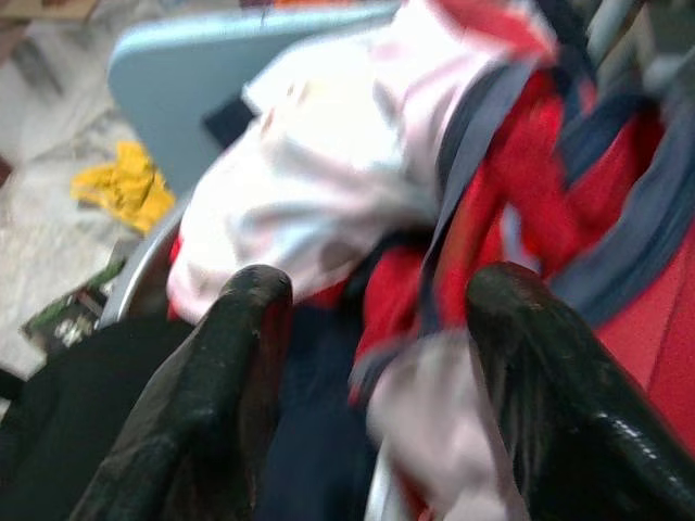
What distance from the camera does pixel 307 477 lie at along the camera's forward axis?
0.18m

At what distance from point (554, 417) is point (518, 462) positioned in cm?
1.5

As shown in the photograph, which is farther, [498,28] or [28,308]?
[28,308]

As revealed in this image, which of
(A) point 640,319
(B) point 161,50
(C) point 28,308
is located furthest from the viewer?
(C) point 28,308

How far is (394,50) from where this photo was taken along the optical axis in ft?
0.78

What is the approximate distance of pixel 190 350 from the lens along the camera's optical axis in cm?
6.7

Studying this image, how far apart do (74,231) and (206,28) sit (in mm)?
812

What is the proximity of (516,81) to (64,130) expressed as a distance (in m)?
1.20

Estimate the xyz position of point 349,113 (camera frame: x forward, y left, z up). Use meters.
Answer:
(0.221, 0.002, 0.074)

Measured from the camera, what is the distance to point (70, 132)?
1.06m

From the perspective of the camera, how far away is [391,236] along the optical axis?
200 millimetres

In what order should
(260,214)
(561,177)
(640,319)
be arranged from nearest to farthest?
(640,319) < (561,177) < (260,214)

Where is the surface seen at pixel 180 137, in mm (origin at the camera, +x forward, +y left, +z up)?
(361, 142, 103)

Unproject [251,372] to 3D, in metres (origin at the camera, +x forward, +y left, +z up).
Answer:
(0.066, 0.015, -0.017)

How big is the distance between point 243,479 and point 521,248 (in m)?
0.12

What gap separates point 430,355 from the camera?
0.12m

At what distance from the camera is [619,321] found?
0.12 meters

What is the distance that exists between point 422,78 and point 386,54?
41 millimetres

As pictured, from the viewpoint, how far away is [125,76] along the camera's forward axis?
32.9 cm

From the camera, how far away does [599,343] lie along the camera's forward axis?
69 millimetres

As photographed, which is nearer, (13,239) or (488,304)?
(488,304)

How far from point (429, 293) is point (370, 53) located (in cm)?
15.6

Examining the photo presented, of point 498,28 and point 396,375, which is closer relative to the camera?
point 396,375
